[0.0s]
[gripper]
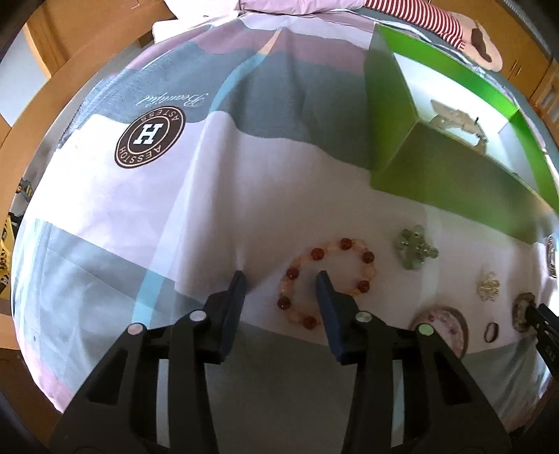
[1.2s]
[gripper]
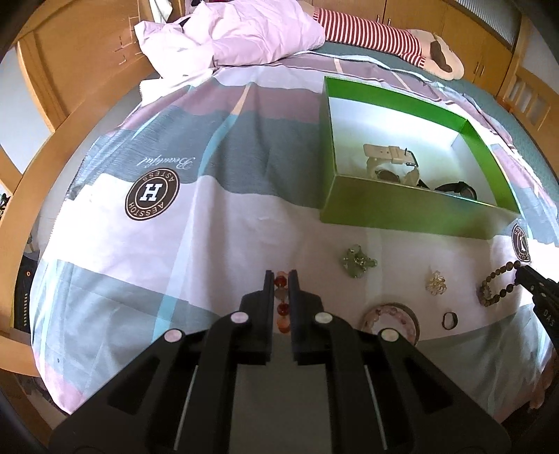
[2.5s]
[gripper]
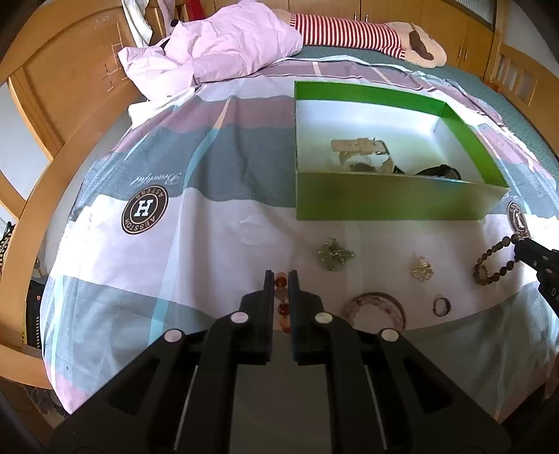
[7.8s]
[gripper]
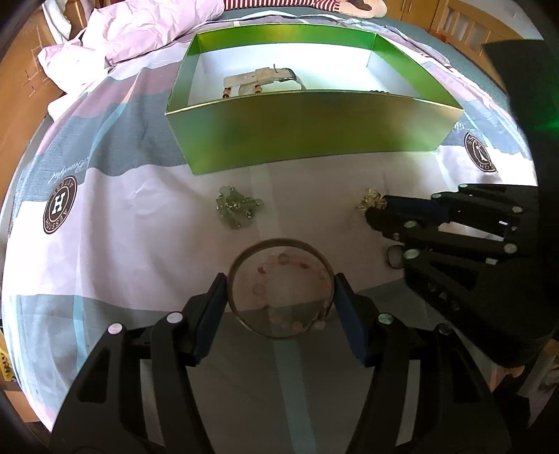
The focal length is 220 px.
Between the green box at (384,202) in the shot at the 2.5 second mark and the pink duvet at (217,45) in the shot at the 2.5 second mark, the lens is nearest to the green box.
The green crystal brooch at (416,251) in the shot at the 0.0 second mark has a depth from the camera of 12cm.
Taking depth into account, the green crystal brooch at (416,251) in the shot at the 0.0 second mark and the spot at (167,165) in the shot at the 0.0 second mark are 19cm apart.
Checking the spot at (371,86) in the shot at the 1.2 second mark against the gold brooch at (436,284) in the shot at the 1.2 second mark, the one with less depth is the gold brooch at (436,284) in the shot at the 1.2 second mark.
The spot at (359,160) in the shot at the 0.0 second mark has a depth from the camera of 16cm.
